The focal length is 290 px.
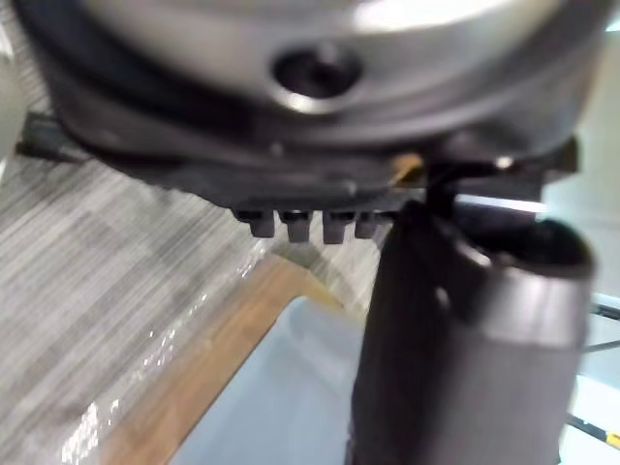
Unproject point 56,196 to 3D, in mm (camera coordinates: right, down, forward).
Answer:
(-473, -96, 507)

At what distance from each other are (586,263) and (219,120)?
0.062 metres

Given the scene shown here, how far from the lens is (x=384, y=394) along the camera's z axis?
0.205 ft

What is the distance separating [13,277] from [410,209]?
2.346 ft

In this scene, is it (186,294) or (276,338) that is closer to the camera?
(276,338)

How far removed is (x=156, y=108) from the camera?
0.045 meters

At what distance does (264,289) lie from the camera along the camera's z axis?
0.649 metres

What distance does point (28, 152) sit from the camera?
1.528 ft

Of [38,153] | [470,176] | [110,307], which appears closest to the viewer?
[470,176]

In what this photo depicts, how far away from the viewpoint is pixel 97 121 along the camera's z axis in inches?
1.84

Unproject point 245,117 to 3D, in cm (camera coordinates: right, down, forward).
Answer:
(-1.3, -2.1, 4.6)

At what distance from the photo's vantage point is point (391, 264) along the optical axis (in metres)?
0.061

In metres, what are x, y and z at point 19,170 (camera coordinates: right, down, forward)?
(-0.502, -0.133, 0.467)

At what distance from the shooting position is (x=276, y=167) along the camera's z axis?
2.07 inches

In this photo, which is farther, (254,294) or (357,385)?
(254,294)

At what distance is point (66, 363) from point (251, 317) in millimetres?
381

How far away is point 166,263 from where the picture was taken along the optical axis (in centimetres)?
65.4

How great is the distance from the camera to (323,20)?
0.037m

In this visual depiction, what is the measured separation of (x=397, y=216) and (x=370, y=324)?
0.026m

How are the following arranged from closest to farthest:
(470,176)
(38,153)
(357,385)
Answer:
(470,176) < (357,385) < (38,153)

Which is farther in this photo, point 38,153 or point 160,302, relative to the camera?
point 160,302

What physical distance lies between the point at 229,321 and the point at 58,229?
35.7cm

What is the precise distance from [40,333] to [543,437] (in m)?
0.770
